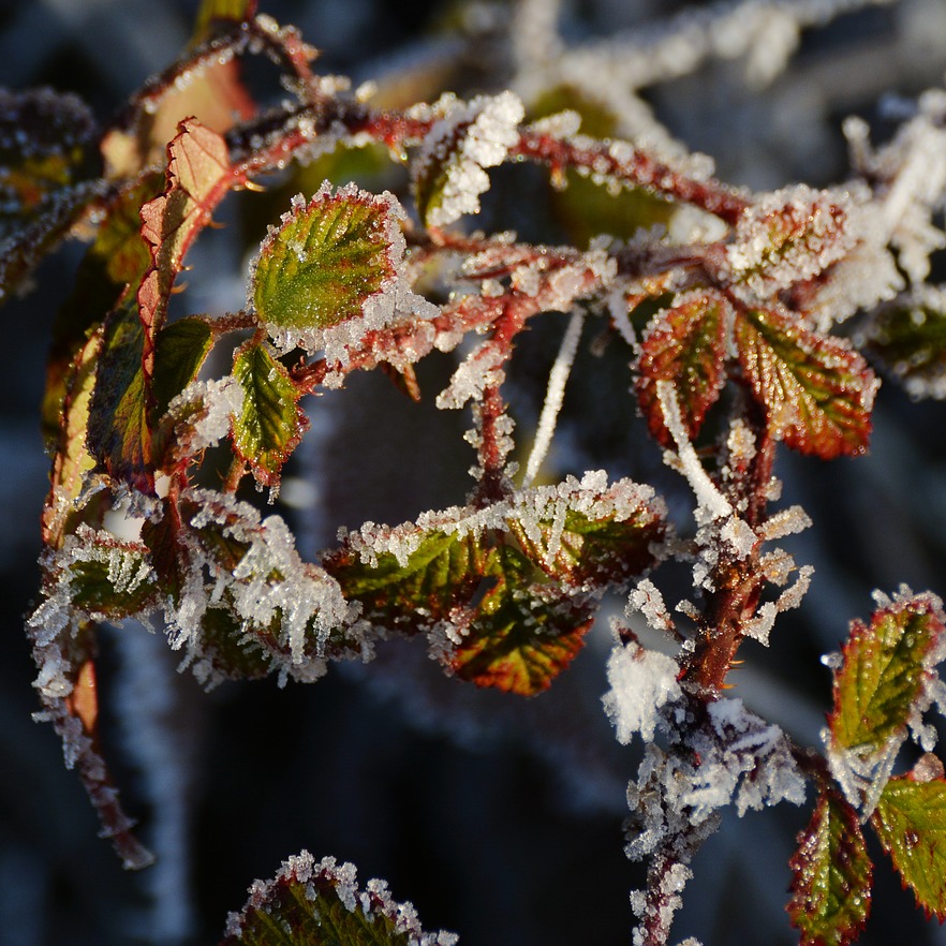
How far is the ice-coated twig at (555, 395) from where the picture was taken? No need to be exact. Write numbers in words. -> one hundred sixty-eight millimetres
Given the green leaf at (504, 576) and the surface at (899, 233), return the one closer to the camera. -> the green leaf at (504, 576)
Estimate how far from the lens the thorny stem at (730, 568) is. No need to be exact. Write numbers in words. -> one hundred fifty-three millimetres
Need depth of the surface at (911, 339) from the camera. No need to be exact. Write numbers in words. -> one hundred ninety-six millimetres
Depth to the surface at (834, 772), please. No need to be exact. Write numbers in words. -> one hundred fifty-five millimetres
camera to the surface at (121, 435) distance pls
No need to be exact. Write numbers in words. -> one hundred forty-five millimetres
